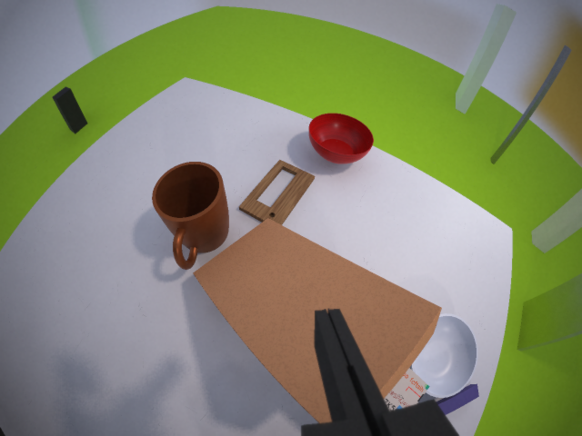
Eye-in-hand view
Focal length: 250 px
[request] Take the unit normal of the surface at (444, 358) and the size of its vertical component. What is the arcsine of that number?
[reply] roughly 90 degrees
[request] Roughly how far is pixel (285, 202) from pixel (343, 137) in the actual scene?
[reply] roughly 174 mm
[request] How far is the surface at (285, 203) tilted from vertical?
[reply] roughly 90 degrees
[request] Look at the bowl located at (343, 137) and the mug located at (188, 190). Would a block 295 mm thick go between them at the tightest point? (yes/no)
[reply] no
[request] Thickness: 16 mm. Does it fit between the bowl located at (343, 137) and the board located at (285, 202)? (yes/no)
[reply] yes
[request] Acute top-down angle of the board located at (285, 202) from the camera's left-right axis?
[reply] roughly 60 degrees
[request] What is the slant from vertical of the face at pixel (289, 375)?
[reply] roughly 59 degrees
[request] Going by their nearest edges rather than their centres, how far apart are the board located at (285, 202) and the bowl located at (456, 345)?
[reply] roughly 219 mm
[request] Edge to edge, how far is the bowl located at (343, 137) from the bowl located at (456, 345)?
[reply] roughly 245 mm
